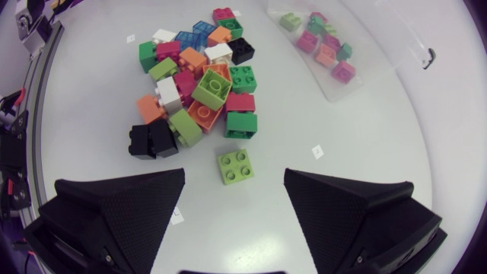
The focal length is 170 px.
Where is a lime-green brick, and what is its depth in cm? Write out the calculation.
Pixel: (233, 162)
Endpoints: (221, 171), (249, 162)
Span in pixels = √((249 − 221)² + (171 − 162)²) = 29 px
Physical span ≈ 3.1 cm
Depth = focal length × physical span ÷ span in pixels = 170 × 3.1 ÷ 29 = 18.2 cm
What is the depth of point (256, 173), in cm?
19.5
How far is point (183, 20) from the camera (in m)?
0.256
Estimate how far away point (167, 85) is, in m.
0.177
